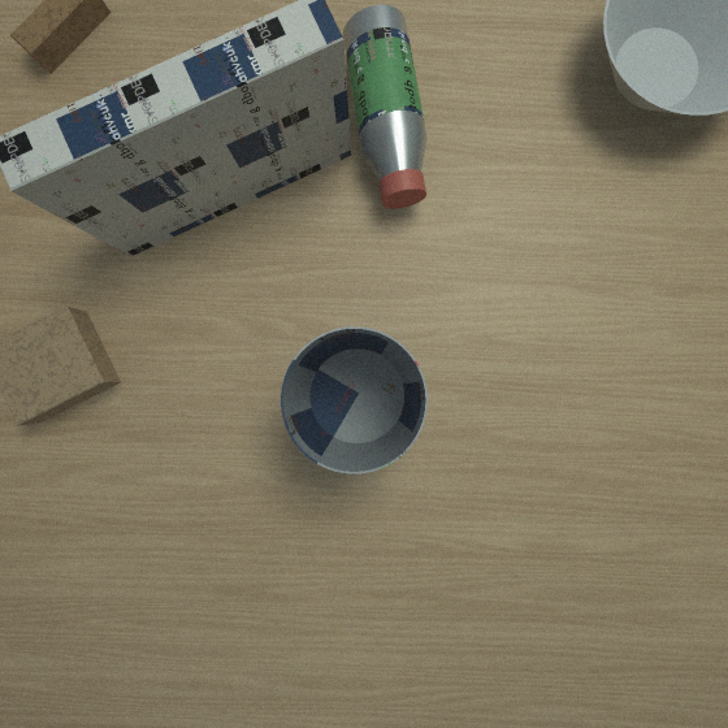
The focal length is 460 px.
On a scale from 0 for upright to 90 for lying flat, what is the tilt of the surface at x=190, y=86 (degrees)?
90°
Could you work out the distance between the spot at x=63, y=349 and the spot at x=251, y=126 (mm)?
188mm
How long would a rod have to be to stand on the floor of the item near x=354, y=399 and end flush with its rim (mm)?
81mm
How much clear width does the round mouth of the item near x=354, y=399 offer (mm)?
74mm
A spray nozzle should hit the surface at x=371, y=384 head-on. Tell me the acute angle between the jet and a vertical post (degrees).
0°
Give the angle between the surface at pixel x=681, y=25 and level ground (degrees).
54°
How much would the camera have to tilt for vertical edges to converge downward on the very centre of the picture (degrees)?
3°
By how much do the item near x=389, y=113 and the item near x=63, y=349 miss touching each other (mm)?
216mm
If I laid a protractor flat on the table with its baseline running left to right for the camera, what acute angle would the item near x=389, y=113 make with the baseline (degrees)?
80°
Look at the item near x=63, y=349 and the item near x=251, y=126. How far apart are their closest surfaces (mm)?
49mm
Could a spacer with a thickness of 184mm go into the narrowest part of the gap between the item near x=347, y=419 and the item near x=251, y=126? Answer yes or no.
no
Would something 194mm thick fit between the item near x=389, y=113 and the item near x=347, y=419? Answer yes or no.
no
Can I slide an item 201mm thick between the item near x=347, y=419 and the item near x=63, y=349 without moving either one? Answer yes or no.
no
